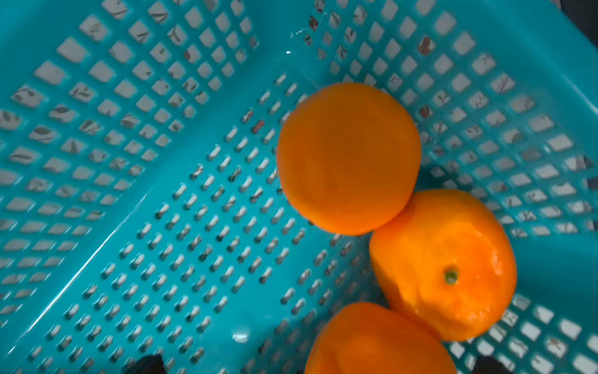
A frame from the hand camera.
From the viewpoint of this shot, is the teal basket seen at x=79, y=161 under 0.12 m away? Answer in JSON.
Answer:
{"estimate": false}
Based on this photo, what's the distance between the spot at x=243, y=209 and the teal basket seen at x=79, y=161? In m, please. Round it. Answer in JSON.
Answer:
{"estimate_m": 0.08}
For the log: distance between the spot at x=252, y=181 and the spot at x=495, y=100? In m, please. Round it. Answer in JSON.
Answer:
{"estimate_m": 0.14}
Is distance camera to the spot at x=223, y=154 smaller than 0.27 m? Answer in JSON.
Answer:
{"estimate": true}
